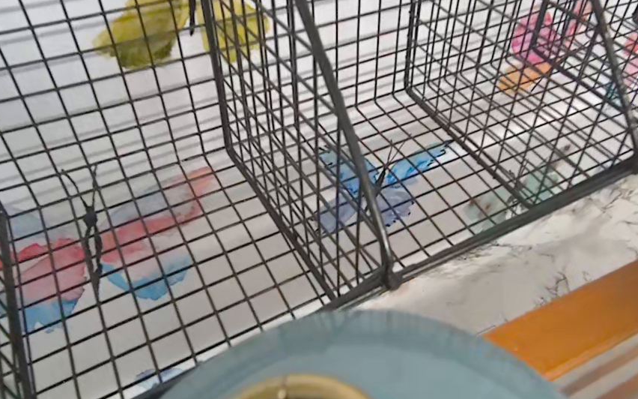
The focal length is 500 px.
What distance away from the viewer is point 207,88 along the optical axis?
273 mm

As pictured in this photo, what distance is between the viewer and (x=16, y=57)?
0.689 ft

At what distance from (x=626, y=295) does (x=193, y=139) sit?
0.222 m

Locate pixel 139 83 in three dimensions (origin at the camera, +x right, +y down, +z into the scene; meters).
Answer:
(-0.087, -0.053, 0.252)

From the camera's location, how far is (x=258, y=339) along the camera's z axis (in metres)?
0.073

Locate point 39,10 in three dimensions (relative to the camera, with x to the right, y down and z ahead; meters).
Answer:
(-0.110, -0.070, 0.203)

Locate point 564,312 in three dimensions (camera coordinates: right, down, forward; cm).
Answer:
(8.4, 3.6, 16.8)

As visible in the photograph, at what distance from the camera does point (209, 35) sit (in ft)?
0.793

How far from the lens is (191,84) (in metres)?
0.252

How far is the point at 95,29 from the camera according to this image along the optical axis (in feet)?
0.725

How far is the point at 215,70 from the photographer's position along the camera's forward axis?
10.06 inches

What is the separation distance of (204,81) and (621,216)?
553 mm

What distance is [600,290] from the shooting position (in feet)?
0.571

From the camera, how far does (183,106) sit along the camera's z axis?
27.4 cm
